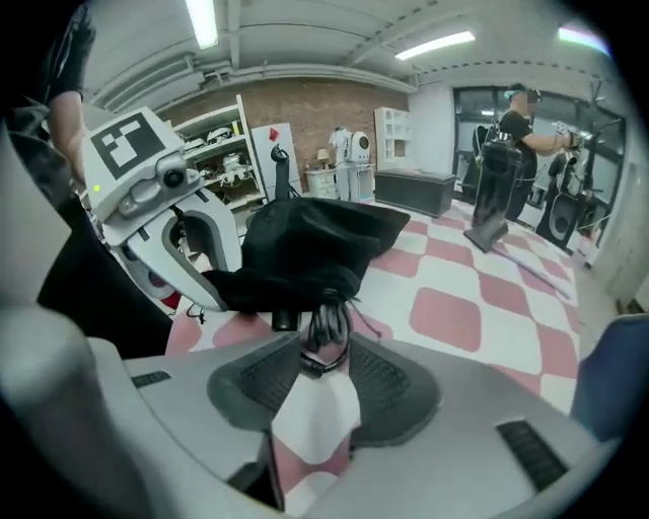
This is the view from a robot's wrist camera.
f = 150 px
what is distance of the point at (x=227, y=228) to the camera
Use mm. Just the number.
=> 134
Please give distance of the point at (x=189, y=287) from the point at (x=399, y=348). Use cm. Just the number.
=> 15.4
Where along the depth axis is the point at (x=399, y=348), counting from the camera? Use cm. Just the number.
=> 7.5
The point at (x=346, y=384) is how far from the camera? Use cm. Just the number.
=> 10.5
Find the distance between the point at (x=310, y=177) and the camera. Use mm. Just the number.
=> 2527
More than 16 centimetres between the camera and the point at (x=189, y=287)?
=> no
